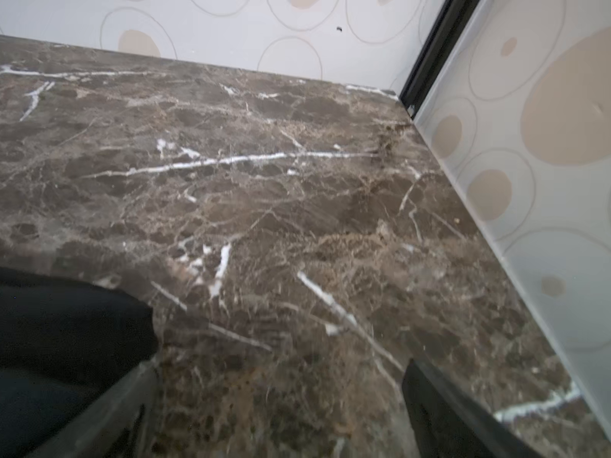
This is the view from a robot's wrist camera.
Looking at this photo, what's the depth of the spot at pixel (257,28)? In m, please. That's 0.358 m.
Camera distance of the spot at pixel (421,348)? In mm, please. 172 mm, roughly.
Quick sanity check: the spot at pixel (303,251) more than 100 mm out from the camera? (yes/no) Yes
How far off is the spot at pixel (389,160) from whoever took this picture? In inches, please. It's roughly 11.5 in from the lens.
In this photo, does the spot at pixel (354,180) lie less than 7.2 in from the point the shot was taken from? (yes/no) No
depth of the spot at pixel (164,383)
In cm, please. The spot at pixel (164,383) sits about 12.8 cm away.
